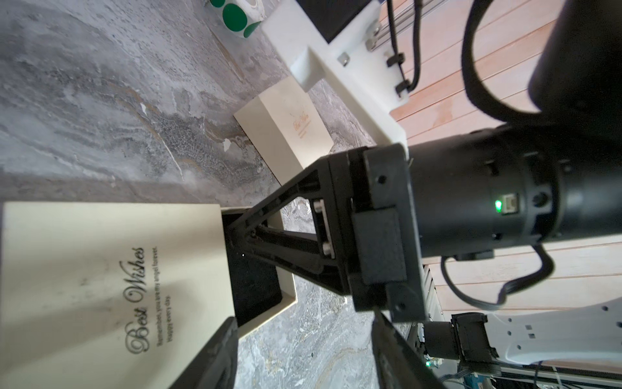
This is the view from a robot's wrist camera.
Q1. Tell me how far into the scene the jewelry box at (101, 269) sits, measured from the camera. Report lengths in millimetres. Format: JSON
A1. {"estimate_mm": 83}

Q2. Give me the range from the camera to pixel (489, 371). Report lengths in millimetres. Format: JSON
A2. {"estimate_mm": 365}

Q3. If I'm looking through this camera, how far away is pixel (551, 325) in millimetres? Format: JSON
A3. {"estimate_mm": 302}

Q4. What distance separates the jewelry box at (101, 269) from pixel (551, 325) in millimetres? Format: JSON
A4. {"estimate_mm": 495}

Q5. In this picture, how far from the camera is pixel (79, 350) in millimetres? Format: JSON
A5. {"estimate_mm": 74}

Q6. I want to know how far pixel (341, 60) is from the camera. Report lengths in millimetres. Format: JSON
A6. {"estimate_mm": 91}

